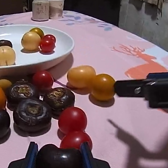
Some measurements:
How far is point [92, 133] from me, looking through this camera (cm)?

approx. 18.6 centimetres

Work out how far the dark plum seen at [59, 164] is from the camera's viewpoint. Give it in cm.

approx. 9.4 centimetres

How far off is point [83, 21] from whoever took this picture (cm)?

approx. 64.4 centimetres

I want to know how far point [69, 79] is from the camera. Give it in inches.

approx. 9.6 inches

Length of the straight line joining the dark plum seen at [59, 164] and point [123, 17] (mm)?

approx. 1996 millimetres

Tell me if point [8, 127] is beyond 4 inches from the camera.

yes

